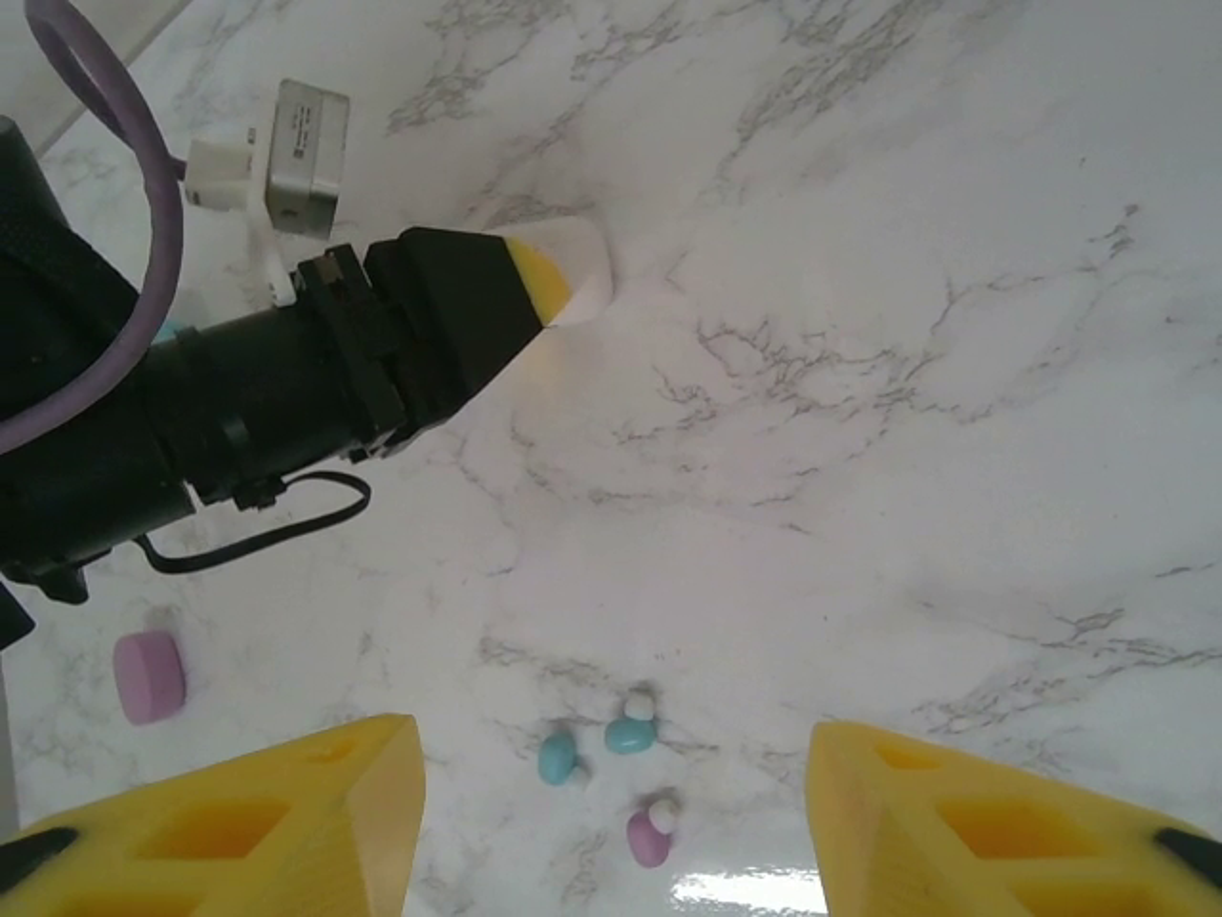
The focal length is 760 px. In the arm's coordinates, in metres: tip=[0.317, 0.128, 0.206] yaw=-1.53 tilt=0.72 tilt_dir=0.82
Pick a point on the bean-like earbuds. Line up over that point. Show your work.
Bean-like earbuds: at (631, 728)
Going straight down, the gripper lands at: (914, 585)
Error right in the image ≈ -0.108 m
Error up in the image ≈ -0.065 m
Image right, in the arm's axes = (cos(yaw), sin(yaw)) = (cos(-1.53), sin(-1.53)) = (0.041, -0.999)
Image up, in the arm's axes = (-sin(yaw), cos(yaw)) = (0.999, 0.041)
Move = error right * image right + error up * image up = -0.108 * (0.041, -0.999) + (-0.065) * (0.999, 0.041) = (-0.069, 0.105) m
Goal = tip + move = (0.317, 0.128) + (-0.069, 0.105) = (0.248, 0.233) m
Length of the move = sqrt((-0.069)^2 + 0.105^2) = 0.126 m
Lined up before moving (within 0.02 m)? 0.126 >= 0.02, so no
